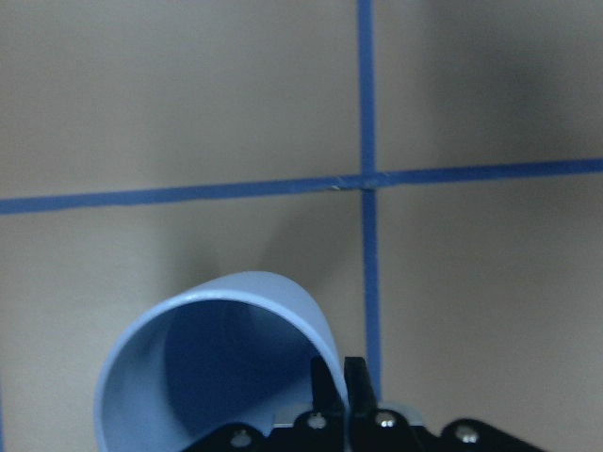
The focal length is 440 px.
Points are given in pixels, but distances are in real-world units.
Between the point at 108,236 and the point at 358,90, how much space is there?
177 mm

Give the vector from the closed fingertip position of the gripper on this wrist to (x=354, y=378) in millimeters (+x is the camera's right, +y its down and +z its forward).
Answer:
(4, -9, -20)

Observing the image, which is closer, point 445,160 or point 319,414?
point 319,414

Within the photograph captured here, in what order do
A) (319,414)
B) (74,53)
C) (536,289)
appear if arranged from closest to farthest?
(319,414)
(74,53)
(536,289)

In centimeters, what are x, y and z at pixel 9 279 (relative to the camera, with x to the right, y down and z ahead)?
(-17.9, 3.1, 26.5)

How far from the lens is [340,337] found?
0.277m

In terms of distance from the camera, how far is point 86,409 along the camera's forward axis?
0.273 meters

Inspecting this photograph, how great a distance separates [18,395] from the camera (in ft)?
0.885

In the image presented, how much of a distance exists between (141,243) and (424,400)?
205 mm

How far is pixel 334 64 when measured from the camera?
0.267 m

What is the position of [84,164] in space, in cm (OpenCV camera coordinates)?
(-13.2, -3.8, 26.3)

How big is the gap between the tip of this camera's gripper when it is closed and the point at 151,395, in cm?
7.4

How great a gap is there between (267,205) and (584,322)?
22.1cm

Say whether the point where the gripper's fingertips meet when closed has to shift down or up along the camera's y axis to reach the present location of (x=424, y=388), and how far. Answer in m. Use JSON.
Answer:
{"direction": "down", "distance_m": 0.047}

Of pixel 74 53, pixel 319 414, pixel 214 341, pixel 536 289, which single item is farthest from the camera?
pixel 536 289

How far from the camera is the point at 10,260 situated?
264 millimetres

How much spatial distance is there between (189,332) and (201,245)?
2.75 inches

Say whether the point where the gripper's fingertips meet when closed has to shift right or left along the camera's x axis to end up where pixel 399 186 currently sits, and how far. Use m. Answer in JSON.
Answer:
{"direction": "right", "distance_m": 0.047}

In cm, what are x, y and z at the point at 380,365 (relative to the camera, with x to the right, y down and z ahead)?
(4.9, 8.9, 28.0)

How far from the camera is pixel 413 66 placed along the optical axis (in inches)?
10.61

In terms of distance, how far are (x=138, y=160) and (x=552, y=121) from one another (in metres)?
0.258

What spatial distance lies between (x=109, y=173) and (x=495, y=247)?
0.244m

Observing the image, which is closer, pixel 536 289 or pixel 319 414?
pixel 319 414

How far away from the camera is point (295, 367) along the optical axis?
23.8cm

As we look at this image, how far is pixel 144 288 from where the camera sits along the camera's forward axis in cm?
26.9

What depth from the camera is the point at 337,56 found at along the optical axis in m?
0.267

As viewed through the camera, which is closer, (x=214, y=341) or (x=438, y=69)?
(x=214, y=341)
